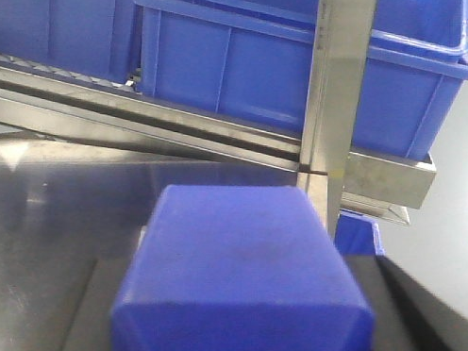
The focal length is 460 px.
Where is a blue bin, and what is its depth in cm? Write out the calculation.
Position in the image: (241, 309)
Edges: (118, 294), (361, 294)
Size in the image = 361 − 118 = 243 px
Actual size ≈ 4.0 cm
Depth = focal length × actual size / size in the image = 460 × 4.0 / 243 = 7.6 cm
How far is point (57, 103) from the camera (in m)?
0.69
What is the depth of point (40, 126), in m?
0.69
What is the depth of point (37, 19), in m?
0.72
